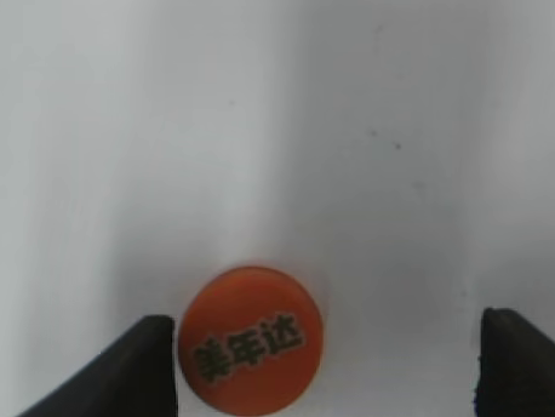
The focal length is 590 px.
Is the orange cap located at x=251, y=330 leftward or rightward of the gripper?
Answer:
left
